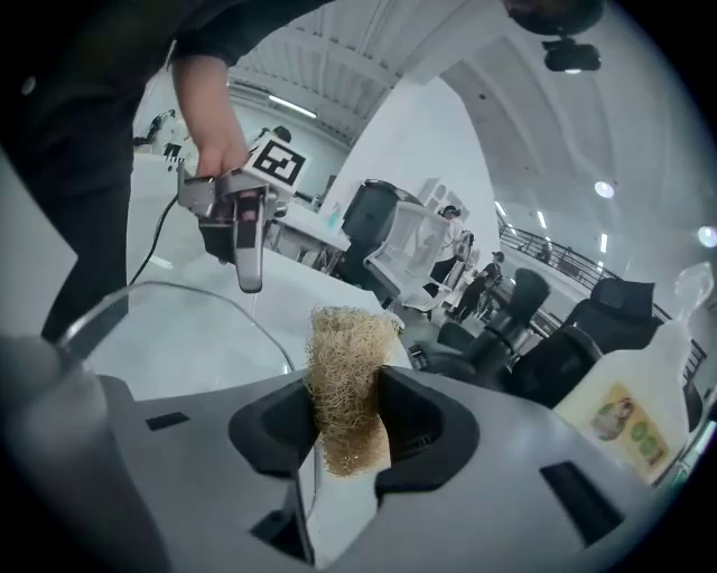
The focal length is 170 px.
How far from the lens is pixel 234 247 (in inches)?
6.69

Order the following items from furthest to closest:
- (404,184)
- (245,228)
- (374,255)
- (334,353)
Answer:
(404,184)
(374,255)
(245,228)
(334,353)

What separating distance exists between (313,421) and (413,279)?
0.978m

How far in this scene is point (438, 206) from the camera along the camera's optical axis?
2519mm

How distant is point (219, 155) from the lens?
0.140m

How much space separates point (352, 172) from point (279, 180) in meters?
1.622

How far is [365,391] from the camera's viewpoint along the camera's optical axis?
86 millimetres

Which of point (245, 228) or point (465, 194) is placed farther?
point (465, 194)

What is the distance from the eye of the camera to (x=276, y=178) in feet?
0.569

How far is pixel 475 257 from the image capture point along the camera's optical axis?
3419mm

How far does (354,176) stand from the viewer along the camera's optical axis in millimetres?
1503

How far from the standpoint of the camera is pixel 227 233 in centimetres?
19.3

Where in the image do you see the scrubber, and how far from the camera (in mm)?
[347,379], 84 mm

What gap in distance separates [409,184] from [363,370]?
2988 millimetres

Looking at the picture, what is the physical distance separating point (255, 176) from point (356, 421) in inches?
9.71

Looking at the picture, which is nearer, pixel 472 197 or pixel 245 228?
pixel 245 228

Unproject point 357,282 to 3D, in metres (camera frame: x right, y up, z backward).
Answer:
(0.023, 0.022, -1.509)

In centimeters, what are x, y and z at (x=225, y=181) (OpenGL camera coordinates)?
(-14.3, 11.4, -14.5)
